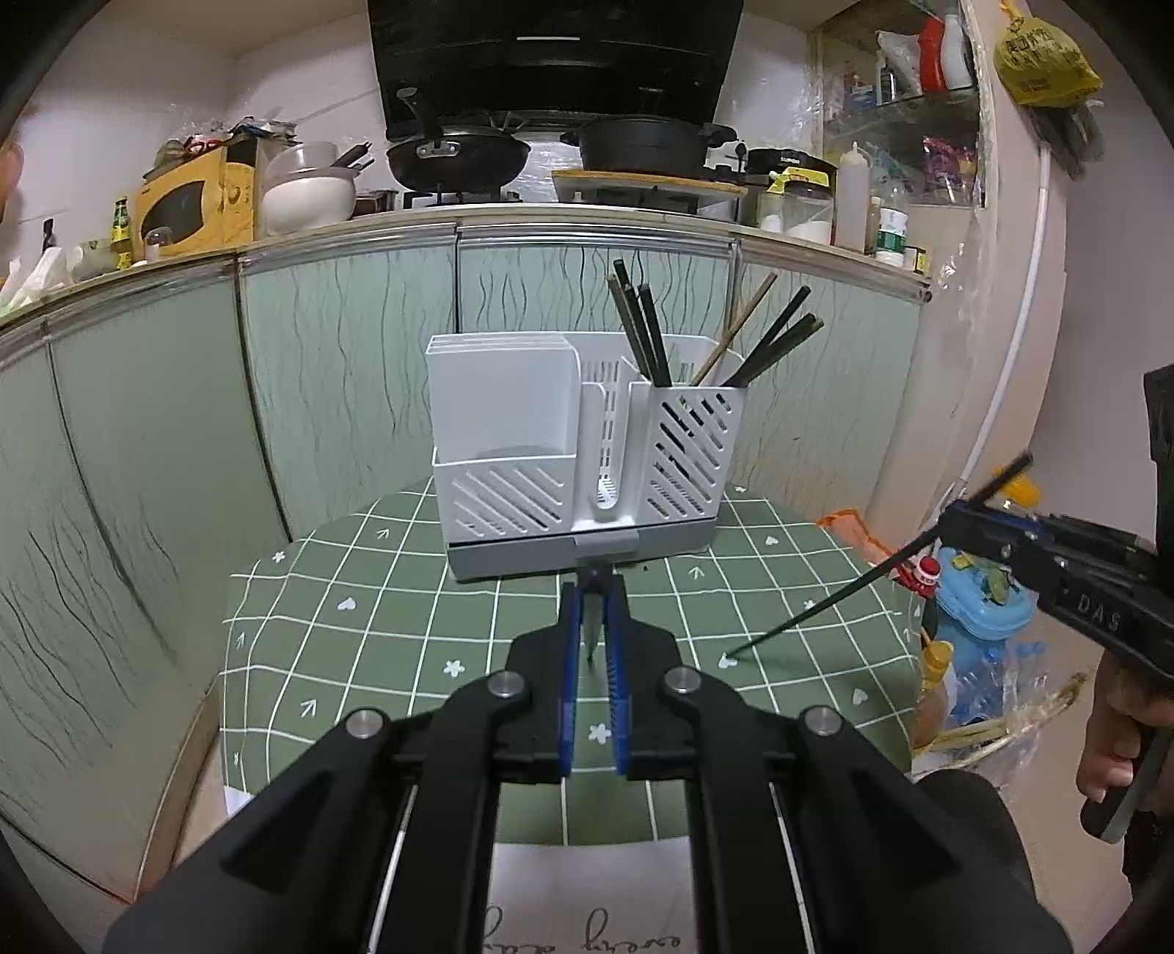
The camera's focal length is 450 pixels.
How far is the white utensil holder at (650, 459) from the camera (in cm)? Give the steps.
Actual size ≈ 16.4 cm
Edges: (579, 332), (598, 529)
Apparent size = √((598 - 579)² + (529 - 332)²) = 198 px
Distance = focal length · actual size / apparent size = 450 · 16.4 / 198 = 37.3 cm
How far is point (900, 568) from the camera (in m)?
0.621
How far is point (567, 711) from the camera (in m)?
0.073
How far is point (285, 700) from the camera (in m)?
0.234
